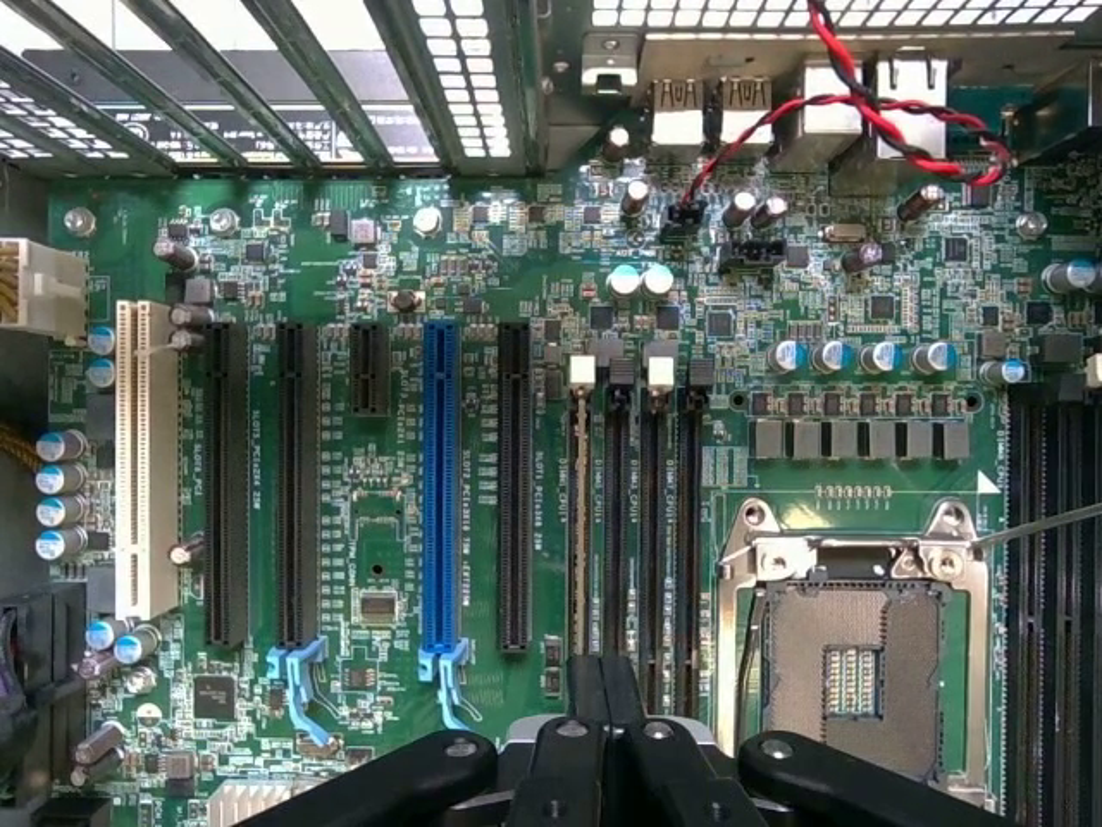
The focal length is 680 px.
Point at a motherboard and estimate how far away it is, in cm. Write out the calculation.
Location: (434, 440)
Edges: (87, 498), (1012, 479)
Apparent span = sqrt((1012 - 87)^2 + (498 - 479)^2) = 925 px
True span ≈ 26.7 cm
Distance = focal length * true span / apparent span = 680 * 26.7 / 925 = 19.6 cm
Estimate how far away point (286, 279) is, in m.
0.195
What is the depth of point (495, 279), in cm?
19.5
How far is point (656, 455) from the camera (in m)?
0.192
